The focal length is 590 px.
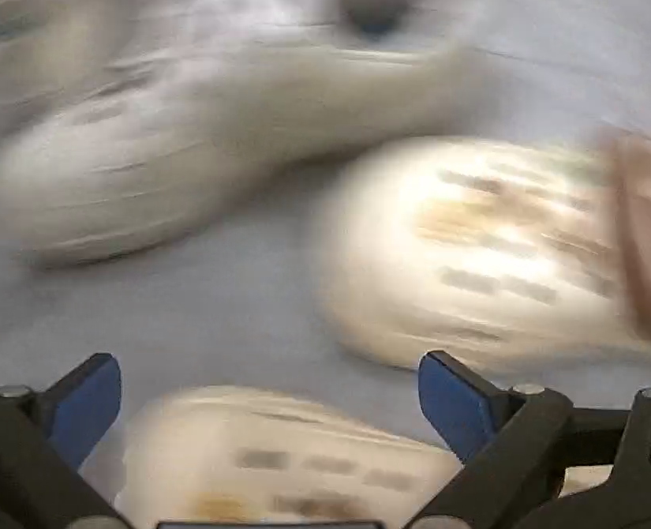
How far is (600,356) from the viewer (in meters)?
0.293

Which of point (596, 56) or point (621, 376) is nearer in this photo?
point (621, 376)

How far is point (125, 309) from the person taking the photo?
0.988ft

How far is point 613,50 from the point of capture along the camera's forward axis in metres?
0.375

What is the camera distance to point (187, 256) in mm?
311

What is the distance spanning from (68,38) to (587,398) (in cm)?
34.9

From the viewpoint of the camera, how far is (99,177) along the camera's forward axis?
0.271 m

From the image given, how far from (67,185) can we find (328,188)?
142mm

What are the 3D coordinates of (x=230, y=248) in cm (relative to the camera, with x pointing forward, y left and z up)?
(31.3, 5.1, 0.9)

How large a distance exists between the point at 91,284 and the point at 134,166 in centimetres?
7.8

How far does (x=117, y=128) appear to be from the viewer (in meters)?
0.267

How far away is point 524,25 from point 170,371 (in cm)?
33.0

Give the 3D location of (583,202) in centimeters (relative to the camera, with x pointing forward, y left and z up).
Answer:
(25.4, -12.1, 2.7)

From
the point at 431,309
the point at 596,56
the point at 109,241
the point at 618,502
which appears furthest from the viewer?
the point at 596,56

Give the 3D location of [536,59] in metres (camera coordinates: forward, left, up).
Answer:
(0.371, -0.149, 0.139)

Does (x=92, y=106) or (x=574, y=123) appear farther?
(x=574, y=123)

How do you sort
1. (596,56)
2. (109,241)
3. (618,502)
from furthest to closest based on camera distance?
(596,56)
(109,241)
(618,502)

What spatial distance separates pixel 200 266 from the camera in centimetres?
30.9

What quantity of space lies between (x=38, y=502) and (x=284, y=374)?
9.01 inches

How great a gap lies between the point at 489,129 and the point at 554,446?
0.299 metres

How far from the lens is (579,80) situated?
1.194 ft

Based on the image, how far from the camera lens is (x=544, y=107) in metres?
0.355

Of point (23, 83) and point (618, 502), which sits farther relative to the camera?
point (23, 83)
